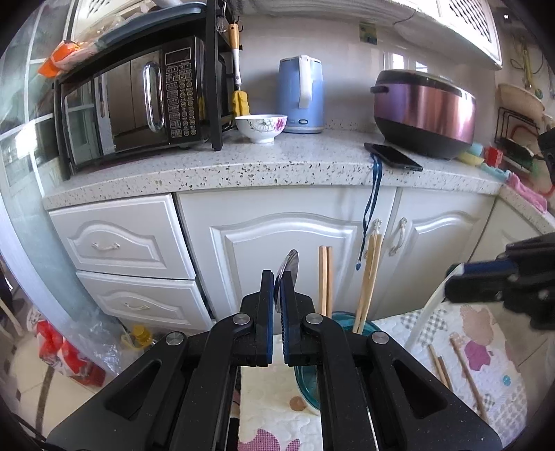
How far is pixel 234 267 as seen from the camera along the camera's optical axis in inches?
19.01

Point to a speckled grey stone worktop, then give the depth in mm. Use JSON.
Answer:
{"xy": [278, 163], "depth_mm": 332}

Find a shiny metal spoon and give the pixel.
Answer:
[293, 262]

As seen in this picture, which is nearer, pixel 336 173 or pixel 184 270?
pixel 336 173

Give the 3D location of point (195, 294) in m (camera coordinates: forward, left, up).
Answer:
(0.483, 0.194, -0.164)

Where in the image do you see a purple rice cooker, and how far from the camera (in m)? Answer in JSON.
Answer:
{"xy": [425, 109], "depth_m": 0.369}

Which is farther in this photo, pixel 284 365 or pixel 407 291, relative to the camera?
pixel 407 291

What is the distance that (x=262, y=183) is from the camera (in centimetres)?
34.9

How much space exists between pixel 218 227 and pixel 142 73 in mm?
383

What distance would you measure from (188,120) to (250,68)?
0.428m

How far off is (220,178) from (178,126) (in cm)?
17.6

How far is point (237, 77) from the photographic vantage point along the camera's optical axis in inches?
19.59

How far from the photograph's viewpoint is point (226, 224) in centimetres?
41.4

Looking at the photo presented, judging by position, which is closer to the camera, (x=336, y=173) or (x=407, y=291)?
(x=336, y=173)

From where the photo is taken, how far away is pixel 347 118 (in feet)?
2.334

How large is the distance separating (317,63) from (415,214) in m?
0.505

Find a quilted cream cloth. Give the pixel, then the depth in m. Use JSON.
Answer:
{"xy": [278, 409], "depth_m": 0.228}

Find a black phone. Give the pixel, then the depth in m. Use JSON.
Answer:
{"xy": [394, 156], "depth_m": 0.356}

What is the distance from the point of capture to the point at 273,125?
16.91 inches

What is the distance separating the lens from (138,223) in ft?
1.243

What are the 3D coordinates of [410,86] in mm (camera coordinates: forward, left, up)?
(361, -337, 347)

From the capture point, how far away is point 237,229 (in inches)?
16.74

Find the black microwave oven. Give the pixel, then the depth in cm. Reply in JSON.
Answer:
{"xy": [135, 108], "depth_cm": 34.4}
